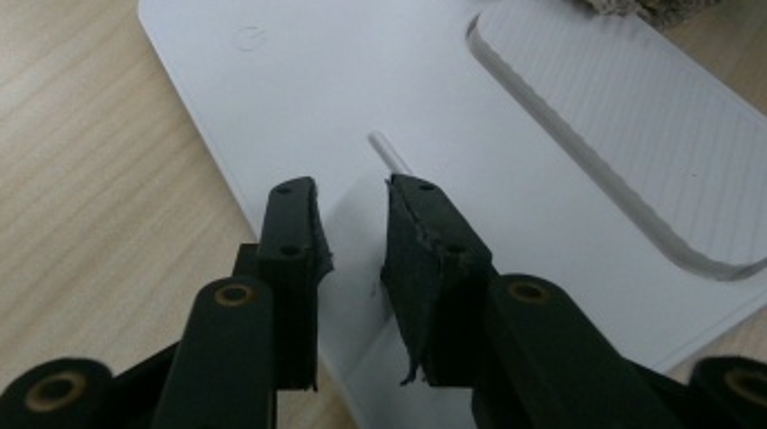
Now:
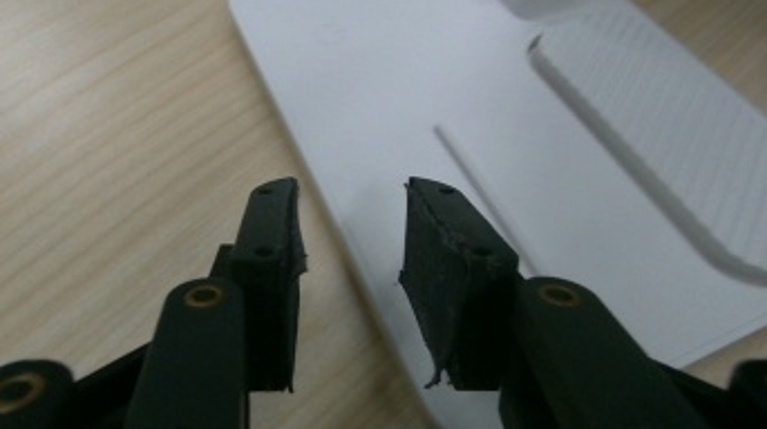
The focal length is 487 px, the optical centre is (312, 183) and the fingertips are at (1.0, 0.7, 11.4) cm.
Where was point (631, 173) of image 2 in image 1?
[584, 166]
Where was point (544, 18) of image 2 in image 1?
out of view
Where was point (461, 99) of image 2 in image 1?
[398, 96]
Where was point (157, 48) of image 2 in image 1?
[70, 70]
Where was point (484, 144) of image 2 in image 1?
[426, 143]
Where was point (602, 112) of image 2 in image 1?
[549, 100]
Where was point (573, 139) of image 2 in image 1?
[520, 133]
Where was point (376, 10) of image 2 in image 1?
[298, 3]
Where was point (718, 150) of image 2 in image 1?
[674, 134]
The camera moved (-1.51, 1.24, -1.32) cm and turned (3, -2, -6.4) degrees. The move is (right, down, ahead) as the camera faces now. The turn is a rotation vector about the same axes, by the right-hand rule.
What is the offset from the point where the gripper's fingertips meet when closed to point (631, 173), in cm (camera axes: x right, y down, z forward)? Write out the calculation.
Same point in image 1: (584, 166)
Lens distortion: small
Without the rotation = (584, 166) rotated by (-3, 2, 6.4) degrees = (606, 223)
Disparity in y = 223 − 173 = 50 px
Pixels from centre = 223 − 183 = 40 px
Depth = (focal length × move down − pixels from centre × move ahead) ÷ disparity = (487 × 1.24 − 40 × (-1.32)) ÷ 50 = (603.88 − (-52.8)) ÷ 50 = 656.68 ÷ 50 = 13.1 cm
Right of the camera = (x − centre x) × depth ÷ focal length = (631 − 312) × 13.1 ÷ 487 = 8.6 cm
Down from the camera = (y − centre y) × depth ÷ focal length = (173 − 183) × 13.1 ÷ 487 = -0.3 cm
From the fingertips = (right, down, depth) − fingertips = (8.6, -0.3, 13.1) − (1.0, 0.7, 11.4) = (7.6, -1.0, 1.7) cm
Between the fingers? no
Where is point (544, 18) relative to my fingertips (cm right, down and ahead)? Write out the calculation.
Same point in image 1: out of view, so can't triangulate
Estimated depth ≈ 16.1 cm
Right of the camera = (x − centre x) × depth ÷ focal length = (544 − 312) × 16.1 ÷ 487 = 7.7 cm
Down from the camera = (y − centre y) × depth ÷ focal length = (18 − 183) × 16.1 ÷ 487 = -5.5 cm
From the fingertips = (right, down, depth) − fingertips = (7.7, -5.5, 16.1) − (1.0, 0.7, 11.4) = (6.7, -6.2, 4.7) cm
Between the fingers? no
